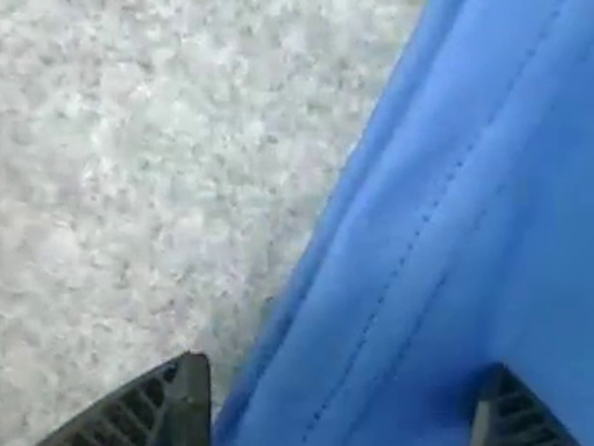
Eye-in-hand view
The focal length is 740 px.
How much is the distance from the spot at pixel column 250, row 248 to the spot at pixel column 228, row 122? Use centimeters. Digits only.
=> 2.1
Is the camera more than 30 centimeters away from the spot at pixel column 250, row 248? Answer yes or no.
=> no
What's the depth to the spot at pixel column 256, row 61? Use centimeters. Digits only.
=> 11.8
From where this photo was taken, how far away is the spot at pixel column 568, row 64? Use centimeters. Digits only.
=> 10.7
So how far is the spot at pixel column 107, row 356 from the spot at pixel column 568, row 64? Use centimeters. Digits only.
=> 8.6
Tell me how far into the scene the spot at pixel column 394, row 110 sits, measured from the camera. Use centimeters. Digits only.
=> 11.2
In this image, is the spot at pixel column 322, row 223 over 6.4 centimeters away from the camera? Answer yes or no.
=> yes
